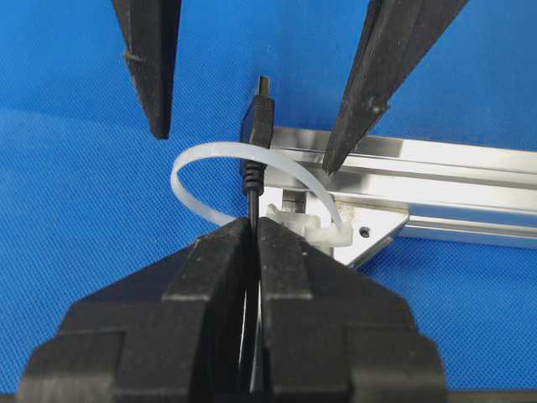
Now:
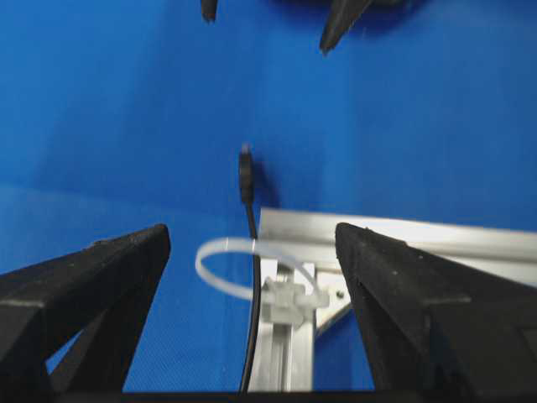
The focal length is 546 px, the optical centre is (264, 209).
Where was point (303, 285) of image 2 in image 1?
[318, 217]
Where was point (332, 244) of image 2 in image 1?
[354, 167]
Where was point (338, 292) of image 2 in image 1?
[363, 229]
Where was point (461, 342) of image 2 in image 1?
on the gripper
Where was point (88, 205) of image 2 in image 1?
[45, 123]
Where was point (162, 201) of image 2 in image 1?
[138, 119]
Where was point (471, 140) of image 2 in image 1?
[520, 52]
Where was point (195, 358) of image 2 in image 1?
hidden
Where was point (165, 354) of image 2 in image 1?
hidden
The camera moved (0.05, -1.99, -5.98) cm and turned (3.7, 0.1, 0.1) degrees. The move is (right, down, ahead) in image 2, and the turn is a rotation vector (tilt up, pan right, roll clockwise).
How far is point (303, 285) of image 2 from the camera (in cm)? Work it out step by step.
Same point in image 1: (318, 217)
Lens distortion: small
Without the rotation = (318, 217) rotated by (-3.7, -0.1, -0.1) degrees = (317, 252)
Parallax in y = 252 - 285 = -33 px
Pixels from centre = 252 - 209 = 43 px
Depth = (focal length * move down - pixels from centre * move ahead) / parallax = (546 * (-1.99) - 43 * (-5.98)) / (-33) = (-1086.54 - (-257.14)) / (-33) = -829.4 / (-33) = 25.1 cm
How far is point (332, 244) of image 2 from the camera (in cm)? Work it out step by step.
Same point in image 1: (354, 167)
Lens distortion: small
Without the rotation = (354, 167) rotated by (-3.7, -0.1, -0.1) degrees = (353, 202)
Parallax in y = 202 - 244 = -42 px
Pixels from centre = 202 - 209 = -7 px
Depth = (focal length * move down - pixels from centre * move ahead) / parallax = (546 * (-1.99) - (-7) * (-5.98)) / (-42) = (-1086.54 - 41.86) / (-42) = -1128.4 / (-42) = 26.9 cm
